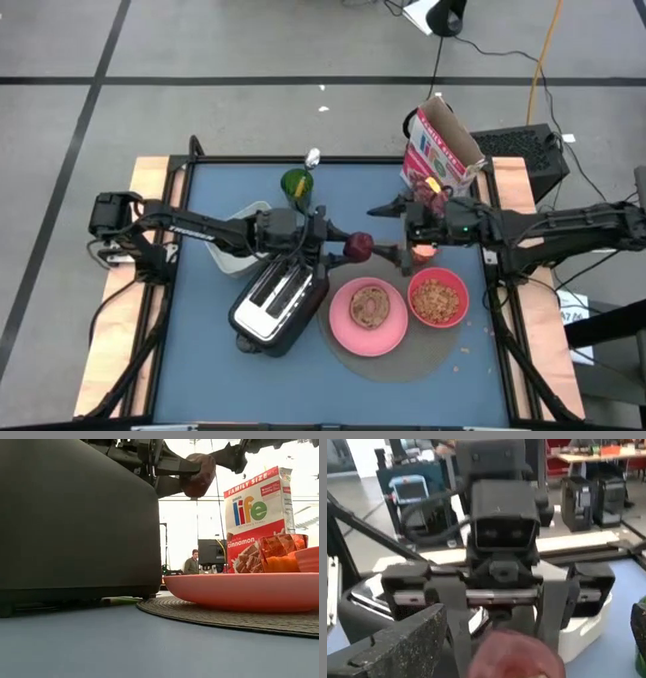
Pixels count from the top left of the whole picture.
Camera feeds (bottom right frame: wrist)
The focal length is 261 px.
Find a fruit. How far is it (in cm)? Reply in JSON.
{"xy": [511, 676], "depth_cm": 13.1}
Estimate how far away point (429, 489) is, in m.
2.490
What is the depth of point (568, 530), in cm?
292.5
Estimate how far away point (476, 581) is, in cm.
21.7
